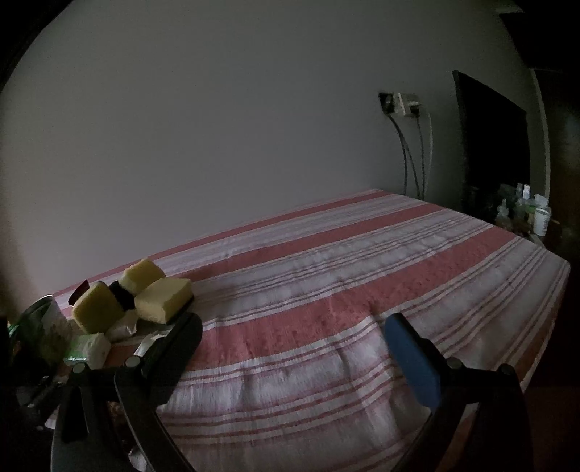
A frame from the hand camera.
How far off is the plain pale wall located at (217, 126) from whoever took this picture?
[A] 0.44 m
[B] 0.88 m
[A]
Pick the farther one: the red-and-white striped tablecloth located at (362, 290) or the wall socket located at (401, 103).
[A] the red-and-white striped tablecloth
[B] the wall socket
[B]
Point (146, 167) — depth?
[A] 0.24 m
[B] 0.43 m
[B]
